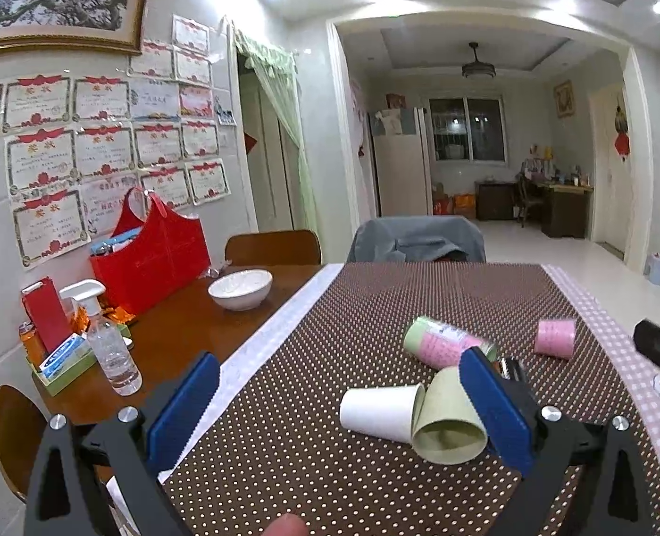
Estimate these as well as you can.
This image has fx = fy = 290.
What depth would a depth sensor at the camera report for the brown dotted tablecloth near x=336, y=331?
53 centimetres

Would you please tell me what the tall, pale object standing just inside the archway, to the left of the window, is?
It is a refrigerator.

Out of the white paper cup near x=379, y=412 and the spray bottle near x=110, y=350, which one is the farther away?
the spray bottle

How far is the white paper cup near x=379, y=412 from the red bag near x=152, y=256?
78 centimetres

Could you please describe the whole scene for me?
A dining table partly covered with a patterned cloth stands in a home, with several cups on it and various household items along its left side. Certificates hang on the wall to the left, and a wide archway at the back opens onto another room with a fridge, a window and a desk. Two gripper jaws with blue pads reach in from the bottom of the picture.

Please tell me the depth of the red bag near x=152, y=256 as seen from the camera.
76 centimetres

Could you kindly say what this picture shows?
It shows a robot's or hand-held gripper's view of a dining table with cups lying on a dotted tablecloth, in a home with certificates on the wall.

